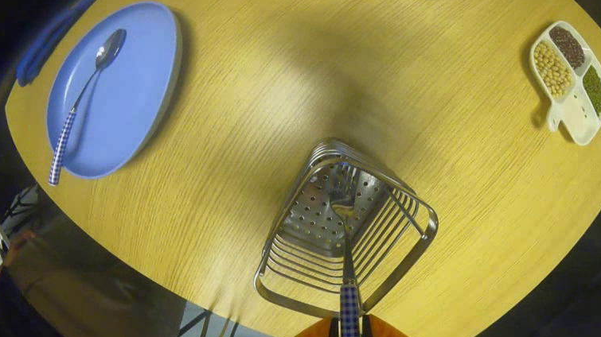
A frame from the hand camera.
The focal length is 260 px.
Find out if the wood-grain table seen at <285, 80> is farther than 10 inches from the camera no
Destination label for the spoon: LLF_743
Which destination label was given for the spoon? LLF_743
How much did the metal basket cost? The photo doesn't show a price, so I can't tell.
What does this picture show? It shows a wood-grain table seen from above, with a blue plate holding a spoon, a metal wire basket with a utensil held over it, and a white divided dish of beans or grains.
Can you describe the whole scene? A light wooden table with a curved edge fills most of the view. A blue oval plate with a spoon on it is at the upper left, and a white sectioned dish with small beans or grains is at the upper right. In the lower middle, a utensil with a checkered handle reaches over a silver wire basket.
